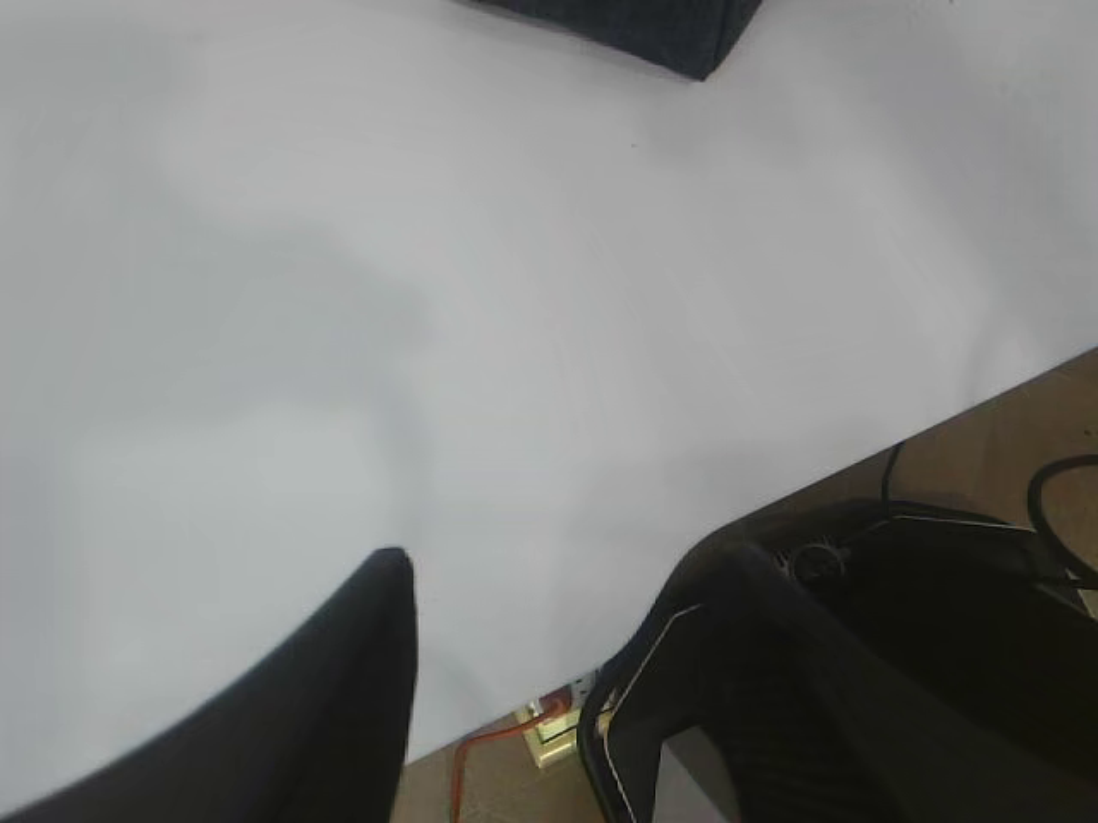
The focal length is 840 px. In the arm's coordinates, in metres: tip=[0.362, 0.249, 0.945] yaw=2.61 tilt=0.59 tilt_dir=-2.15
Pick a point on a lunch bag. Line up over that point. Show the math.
Lunch bag: pixel (661, 31)
Spot straight below the gripper: (540, 583)
Gap right in the image ~ 0.046 m
Gap up in the image ~ 0.212 m
Image right, in the arm's axes = (cos(yaw), sin(yaw)) = (cos(2.61), sin(2.61)) = (-0.862, 0.507)
Image up, in the arm's axes = (-sin(yaw), cos(yaw)) = (-0.507, -0.862)
Move = gap right * image right + gap up * image up = 0.046 * (-0.862, 0.507) + 0.212 * (-0.507, -0.862) = (-0.147, -0.159) m
Goal = tip + move = (0.362, 0.249) + (-0.147, -0.159) = (0.215, 0.090) m
Length of the move = sqrt((-0.147)**2 + (-0.159)**2) = 0.217 m
Lined up to begin with (within 0.02 m)? 0.217 >= 0.02, so no
